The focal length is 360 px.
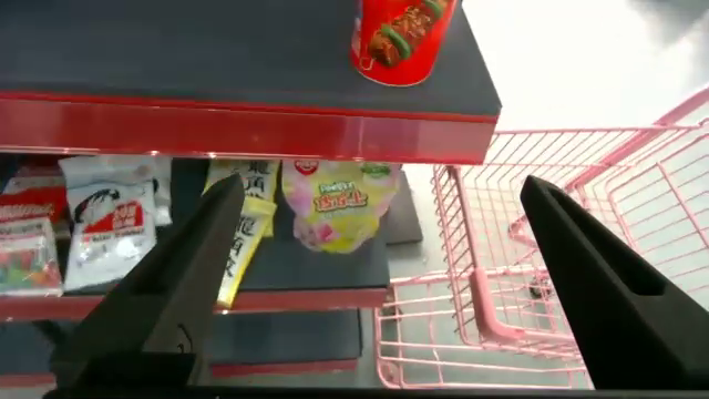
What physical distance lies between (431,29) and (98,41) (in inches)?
9.18

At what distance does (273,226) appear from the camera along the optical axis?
68.1cm

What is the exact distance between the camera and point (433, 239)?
1309 millimetres

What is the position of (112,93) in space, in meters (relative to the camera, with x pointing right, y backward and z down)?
(-0.156, -0.229, -0.068)

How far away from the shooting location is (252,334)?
36.34 inches

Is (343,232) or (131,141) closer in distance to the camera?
(131,141)

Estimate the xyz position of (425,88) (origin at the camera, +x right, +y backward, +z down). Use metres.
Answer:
(0.054, -0.276, -0.086)

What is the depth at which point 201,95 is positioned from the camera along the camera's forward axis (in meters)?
0.237

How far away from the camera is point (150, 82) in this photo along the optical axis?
235 mm

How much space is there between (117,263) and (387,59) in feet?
1.785

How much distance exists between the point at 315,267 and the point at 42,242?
43.0 centimetres

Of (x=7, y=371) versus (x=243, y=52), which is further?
(x=7, y=371)

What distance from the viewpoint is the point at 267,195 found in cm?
68.4

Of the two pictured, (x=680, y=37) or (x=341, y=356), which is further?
(x=680, y=37)

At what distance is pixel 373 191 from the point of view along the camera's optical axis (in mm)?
561

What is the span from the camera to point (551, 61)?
70.94 inches

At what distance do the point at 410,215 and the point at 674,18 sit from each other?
2.127 m

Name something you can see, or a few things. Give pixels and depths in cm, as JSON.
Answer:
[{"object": "red can", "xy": [401, 32], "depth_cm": 23.4}, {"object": "pink cart", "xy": [485, 306], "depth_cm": 43.1}]
